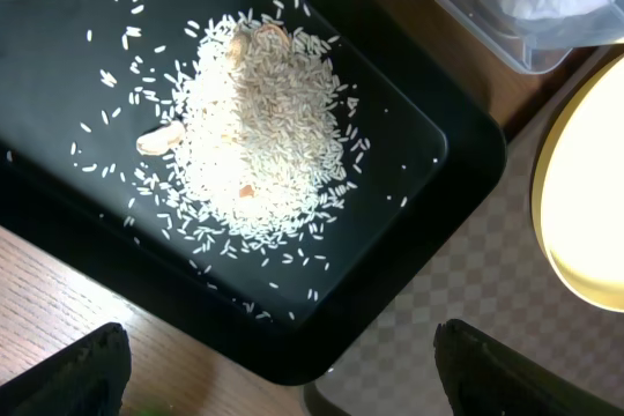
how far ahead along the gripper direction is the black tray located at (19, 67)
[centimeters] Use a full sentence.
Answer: The axial distance from the jaws to the black tray located at (19, 67) is 13.1 centimeters.
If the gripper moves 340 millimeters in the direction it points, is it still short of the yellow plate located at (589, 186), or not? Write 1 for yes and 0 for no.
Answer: 0
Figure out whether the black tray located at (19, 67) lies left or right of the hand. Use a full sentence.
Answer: For alignment with the black tray located at (19, 67), the direction of travel is left.
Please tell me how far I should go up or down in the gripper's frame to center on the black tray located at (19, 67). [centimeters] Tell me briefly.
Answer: It's 5.3 centimeters up.
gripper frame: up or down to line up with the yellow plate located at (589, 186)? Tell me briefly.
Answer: It's down in the gripper's frame.
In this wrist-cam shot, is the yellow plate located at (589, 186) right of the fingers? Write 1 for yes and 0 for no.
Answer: 1
